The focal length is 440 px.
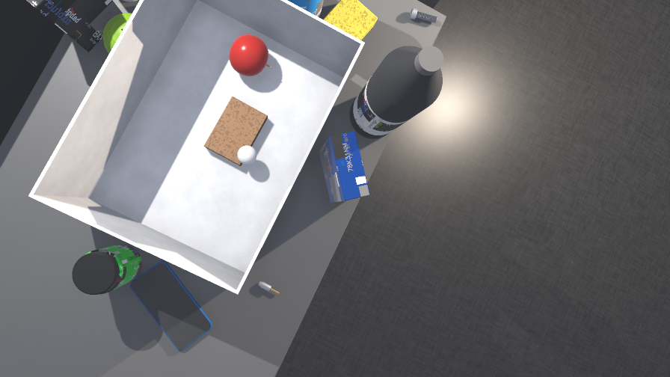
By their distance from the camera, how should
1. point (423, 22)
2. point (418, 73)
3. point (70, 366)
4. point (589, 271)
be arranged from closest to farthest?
point (418, 73) < point (70, 366) < point (423, 22) < point (589, 271)

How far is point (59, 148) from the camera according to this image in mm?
586

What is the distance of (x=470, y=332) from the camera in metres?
1.521

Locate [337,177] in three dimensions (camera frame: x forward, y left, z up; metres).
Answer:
(0.651, -0.004, 0.016)

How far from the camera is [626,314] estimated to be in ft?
5.250

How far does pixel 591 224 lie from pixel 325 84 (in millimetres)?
1268

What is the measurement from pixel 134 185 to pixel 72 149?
148 millimetres

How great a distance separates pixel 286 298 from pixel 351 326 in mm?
748

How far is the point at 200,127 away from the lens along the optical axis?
0.774 m

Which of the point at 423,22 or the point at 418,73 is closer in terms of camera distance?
the point at 418,73

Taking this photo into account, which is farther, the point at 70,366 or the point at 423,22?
the point at 423,22

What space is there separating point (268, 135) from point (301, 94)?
0.095m

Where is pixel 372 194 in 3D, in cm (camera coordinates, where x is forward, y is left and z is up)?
(149.9, -12.7, -2.1)

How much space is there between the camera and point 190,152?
770 mm

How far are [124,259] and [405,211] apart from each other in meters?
1.007

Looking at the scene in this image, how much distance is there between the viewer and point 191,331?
752mm

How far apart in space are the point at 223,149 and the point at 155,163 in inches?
4.79

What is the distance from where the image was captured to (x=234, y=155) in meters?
0.758

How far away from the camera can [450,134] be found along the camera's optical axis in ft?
5.067

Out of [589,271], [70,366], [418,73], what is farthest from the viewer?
[589,271]

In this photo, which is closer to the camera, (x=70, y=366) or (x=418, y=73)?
(x=418, y=73)

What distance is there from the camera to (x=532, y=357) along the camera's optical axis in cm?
154.6

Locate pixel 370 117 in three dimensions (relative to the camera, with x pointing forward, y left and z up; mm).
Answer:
(687, -55, 110)
